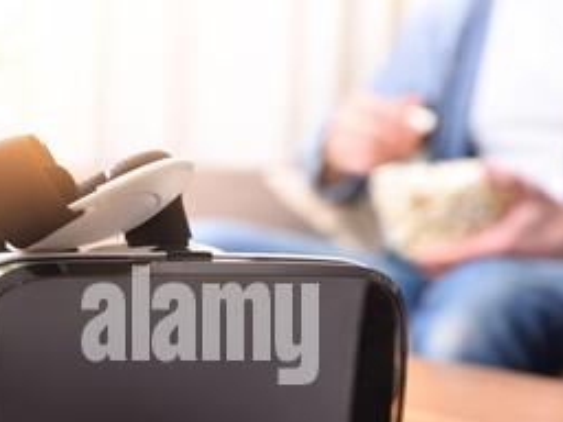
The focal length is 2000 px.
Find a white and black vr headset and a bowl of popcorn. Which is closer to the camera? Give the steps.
White and black vr headset: at (119, 357), depth: about 83.8 cm
Bowl of popcorn: at (434, 203), depth: about 227.3 cm
Compare the depths: 83.8 < 227.3
Closer: white and black vr headset
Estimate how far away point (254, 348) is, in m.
0.865
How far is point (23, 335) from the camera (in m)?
0.820
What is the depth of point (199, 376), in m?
0.852
